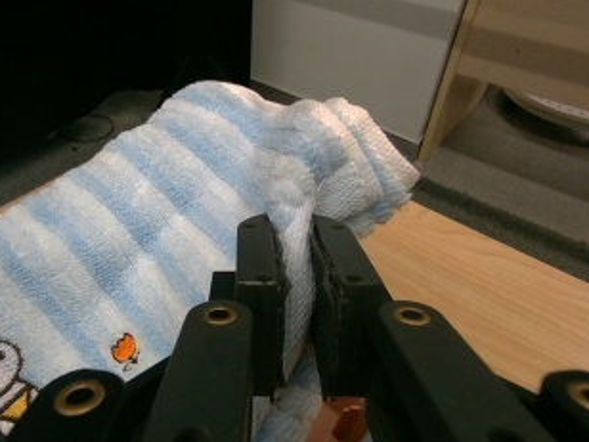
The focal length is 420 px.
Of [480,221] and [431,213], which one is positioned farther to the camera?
[480,221]

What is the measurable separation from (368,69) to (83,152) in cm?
99.0

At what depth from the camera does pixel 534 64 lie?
1138 mm

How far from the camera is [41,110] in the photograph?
1.217 metres

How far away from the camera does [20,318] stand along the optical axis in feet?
0.310

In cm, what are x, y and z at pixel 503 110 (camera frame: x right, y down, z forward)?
(82.8, -44.2, 174.1)

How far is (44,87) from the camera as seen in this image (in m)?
1.189

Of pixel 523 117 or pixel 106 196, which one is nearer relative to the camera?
pixel 106 196

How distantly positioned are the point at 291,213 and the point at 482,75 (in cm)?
130.1

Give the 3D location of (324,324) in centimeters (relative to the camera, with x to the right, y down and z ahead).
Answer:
(0.6, 2.1, 8.4)

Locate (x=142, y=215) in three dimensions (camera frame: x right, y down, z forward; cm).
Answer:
(-4.5, -0.2, 11.9)

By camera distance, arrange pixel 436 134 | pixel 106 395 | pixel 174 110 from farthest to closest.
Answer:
1. pixel 436 134
2. pixel 174 110
3. pixel 106 395

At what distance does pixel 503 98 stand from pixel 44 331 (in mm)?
2018

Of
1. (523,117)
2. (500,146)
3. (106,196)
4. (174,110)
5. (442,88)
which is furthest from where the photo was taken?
(523,117)

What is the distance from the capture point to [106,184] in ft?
0.411

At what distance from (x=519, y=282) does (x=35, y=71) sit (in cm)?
132.8

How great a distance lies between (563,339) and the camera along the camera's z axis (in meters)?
0.317

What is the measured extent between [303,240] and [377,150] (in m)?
0.041

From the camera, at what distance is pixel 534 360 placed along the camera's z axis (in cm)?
30.3

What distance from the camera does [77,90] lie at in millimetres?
1278

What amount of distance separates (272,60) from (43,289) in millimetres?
1514

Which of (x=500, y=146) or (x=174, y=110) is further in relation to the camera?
(x=500, y=146)

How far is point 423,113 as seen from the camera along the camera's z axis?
134.7 cm
